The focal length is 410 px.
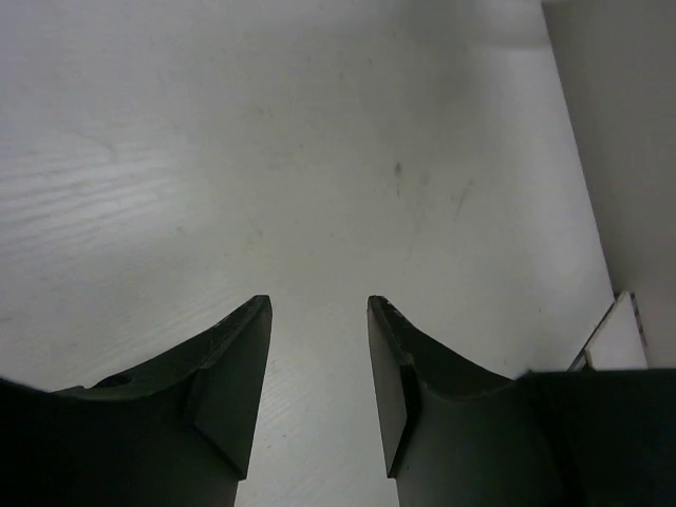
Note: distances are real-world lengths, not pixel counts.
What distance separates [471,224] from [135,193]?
0.847 feet

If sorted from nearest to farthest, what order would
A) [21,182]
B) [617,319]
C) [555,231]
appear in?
[21,182] < [555,231] < [617,319]

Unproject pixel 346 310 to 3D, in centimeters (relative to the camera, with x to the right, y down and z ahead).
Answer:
(1.0, 3.0, 24.6)

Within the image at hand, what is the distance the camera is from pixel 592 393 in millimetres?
32

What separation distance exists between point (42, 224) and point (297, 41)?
0.17 meters

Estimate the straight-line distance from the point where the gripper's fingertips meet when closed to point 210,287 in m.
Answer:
0.07

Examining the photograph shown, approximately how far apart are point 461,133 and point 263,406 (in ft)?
0.87

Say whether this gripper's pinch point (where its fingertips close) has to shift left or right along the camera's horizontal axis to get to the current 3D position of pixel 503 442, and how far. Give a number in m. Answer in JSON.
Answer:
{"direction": "right", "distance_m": 0.023}

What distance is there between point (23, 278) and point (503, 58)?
431mm

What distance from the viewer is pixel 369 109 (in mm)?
273

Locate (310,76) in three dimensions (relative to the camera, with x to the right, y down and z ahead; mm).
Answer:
(-12, -108, 243)

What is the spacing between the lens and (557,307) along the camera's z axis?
0.43m

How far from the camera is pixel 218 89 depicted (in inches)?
8.03

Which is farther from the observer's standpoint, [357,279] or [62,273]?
[357,279]

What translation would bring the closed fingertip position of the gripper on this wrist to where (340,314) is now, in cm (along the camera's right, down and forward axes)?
(1.1, 1.6, 9.3)

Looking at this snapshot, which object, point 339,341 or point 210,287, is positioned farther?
point 339,341

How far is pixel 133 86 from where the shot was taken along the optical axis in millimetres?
178

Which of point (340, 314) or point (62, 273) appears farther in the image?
point (340, 314)

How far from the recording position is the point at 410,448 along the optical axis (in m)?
0.08

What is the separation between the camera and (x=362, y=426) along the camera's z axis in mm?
246

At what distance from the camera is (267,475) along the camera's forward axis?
0.20m

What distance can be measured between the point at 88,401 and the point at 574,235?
0.53 metres

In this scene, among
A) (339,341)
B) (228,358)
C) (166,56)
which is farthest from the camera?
(339,341)

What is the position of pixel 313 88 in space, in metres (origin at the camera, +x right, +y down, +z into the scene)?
(-0.010, -0.102, 0.244)

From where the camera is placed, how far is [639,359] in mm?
591

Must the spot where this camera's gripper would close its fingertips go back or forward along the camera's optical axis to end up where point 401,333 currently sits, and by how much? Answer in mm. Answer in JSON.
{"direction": "back", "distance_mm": 48}
